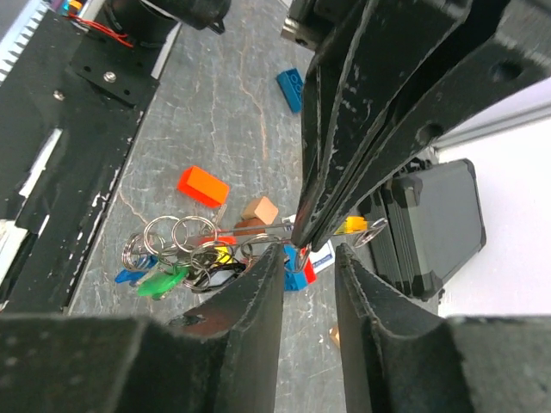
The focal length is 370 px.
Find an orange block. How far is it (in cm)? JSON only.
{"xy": [200, 184], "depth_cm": 41.8}
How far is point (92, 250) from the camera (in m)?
0.348
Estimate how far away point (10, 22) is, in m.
0.333
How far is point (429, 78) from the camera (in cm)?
10.9
